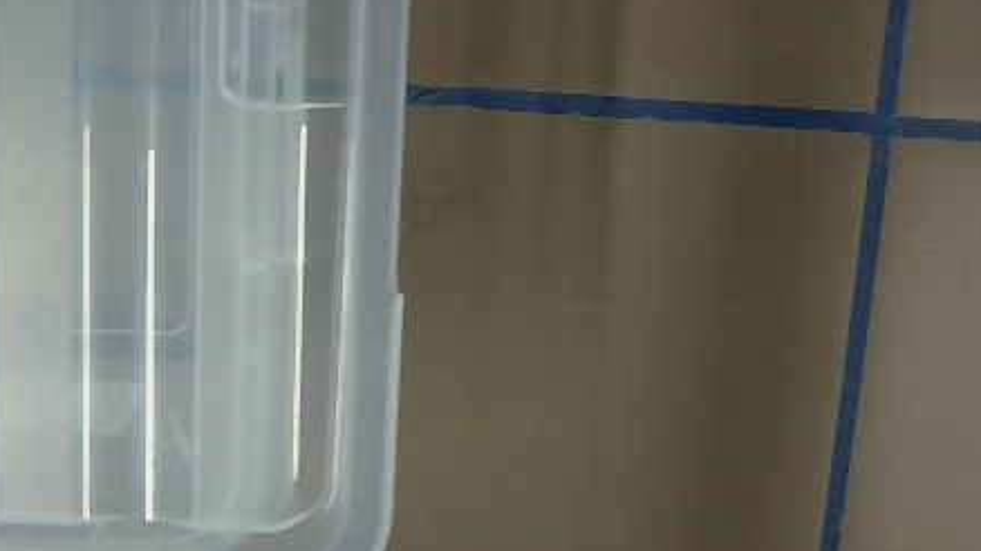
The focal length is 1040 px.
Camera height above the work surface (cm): 49.2
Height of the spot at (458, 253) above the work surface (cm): 0.0
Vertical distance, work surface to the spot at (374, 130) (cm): 16.1
